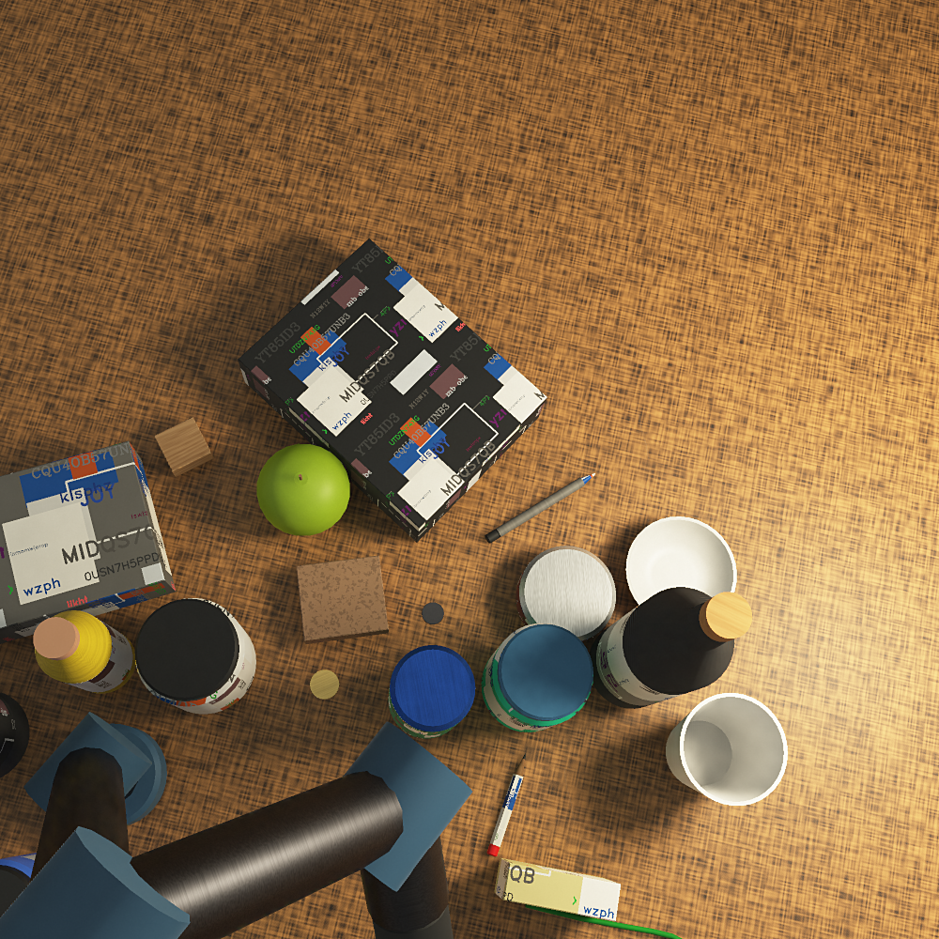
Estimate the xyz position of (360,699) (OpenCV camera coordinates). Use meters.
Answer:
(-0.094, 0.198, 1.004)

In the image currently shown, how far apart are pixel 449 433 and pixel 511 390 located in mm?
68

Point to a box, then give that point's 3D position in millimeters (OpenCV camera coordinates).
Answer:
[392, 388], at (-68, -71, 1018)

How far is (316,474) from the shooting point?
3.214 feet

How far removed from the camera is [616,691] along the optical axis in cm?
96.3

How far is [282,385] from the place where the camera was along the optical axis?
101.1 cm

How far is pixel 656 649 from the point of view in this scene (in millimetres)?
824

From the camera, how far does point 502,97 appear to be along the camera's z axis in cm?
117.4

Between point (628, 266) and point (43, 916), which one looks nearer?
point (43, 916)

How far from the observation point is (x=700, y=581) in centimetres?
105.1

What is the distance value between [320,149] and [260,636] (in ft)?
1.57

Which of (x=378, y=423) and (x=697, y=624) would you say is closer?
(x=697, y=624)

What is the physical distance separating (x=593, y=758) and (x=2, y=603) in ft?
1.68

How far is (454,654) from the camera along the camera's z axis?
2.954ft

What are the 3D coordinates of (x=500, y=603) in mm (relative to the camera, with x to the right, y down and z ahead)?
(27, 119, 1035)

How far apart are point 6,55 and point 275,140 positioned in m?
0.28

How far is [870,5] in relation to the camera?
4.062 feet

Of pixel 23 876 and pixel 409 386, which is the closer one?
pixel 23 876
